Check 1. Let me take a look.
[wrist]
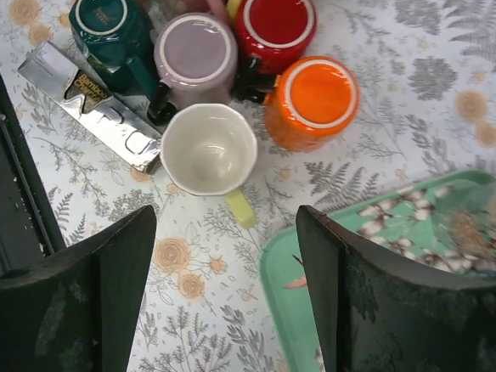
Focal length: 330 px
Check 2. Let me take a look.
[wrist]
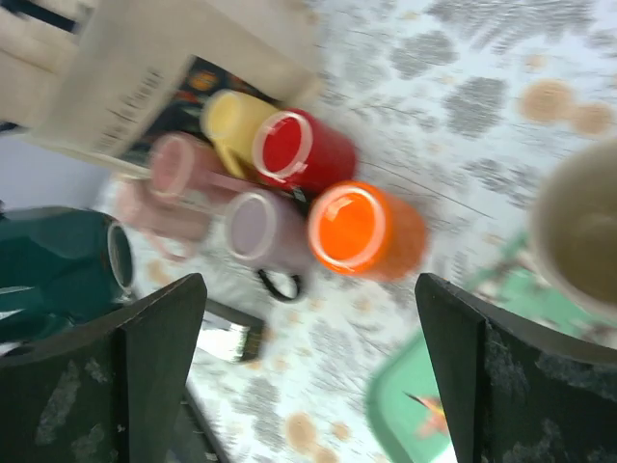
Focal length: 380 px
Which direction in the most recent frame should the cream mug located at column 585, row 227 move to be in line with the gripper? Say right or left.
Left
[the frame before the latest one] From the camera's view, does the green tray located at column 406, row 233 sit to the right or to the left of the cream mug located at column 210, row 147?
Right
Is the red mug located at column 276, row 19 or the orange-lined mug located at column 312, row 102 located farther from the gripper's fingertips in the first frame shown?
The red mug
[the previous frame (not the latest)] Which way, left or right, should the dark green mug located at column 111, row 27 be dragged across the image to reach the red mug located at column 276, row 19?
Right
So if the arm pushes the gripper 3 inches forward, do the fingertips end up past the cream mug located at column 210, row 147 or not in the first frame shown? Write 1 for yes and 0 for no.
0
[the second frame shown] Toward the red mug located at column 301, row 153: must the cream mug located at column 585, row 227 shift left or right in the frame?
Left
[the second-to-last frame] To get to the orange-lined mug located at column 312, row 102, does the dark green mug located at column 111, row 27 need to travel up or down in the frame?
Down
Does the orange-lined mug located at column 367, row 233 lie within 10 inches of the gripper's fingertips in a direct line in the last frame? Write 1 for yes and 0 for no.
1
